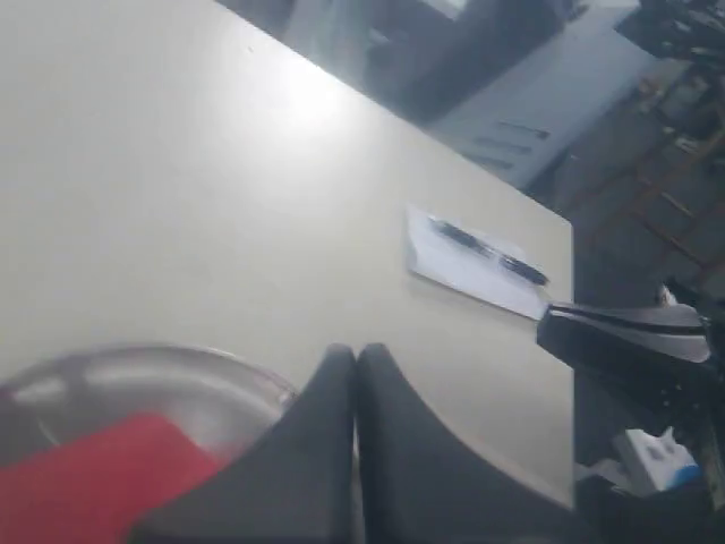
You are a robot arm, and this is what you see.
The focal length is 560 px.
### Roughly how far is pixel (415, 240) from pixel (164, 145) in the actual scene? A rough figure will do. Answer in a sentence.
They're about 25 cm apart.

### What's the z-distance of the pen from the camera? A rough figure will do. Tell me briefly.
About 59 cm from the camera.

